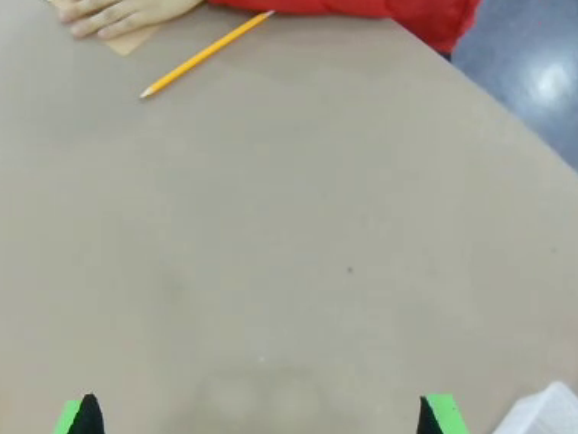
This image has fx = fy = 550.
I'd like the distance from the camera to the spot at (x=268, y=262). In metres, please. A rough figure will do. It's about 0.50 metres away.
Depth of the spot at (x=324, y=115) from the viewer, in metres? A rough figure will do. Close to 0.55 metres.
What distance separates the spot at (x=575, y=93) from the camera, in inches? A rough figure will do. Looks like 65 inches.
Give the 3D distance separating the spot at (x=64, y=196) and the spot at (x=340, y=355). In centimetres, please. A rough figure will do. I'd say 30 centimetres.
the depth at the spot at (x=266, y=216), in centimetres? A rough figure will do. 51 centimetres.
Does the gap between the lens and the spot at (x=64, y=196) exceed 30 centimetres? yep
